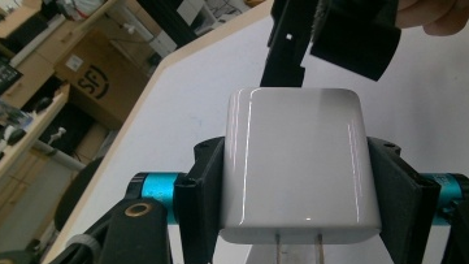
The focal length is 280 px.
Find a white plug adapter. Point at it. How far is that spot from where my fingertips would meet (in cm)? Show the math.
Where the fingertips would meet: pixel (293, 174), depth: about 11.4 cm
White plug adapter: pixel (300, 191), depth: about 7.8 cm
Forward = object depth - fingertip depth = 7.8 - 11.4 = -3.6 cm
Right of the fingertips: about -0.1 cm
Down from the fingertips: about 0.2 cm
Straight-line distance = sqrt(forward^2 + right^2 + down^2) = sqrt((-3.6)^2 + (-0.1)^2 + 0.2^2) = 3.6 cm
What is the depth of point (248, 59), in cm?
40.1
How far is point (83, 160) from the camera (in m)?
2.256
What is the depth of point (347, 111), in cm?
9.5
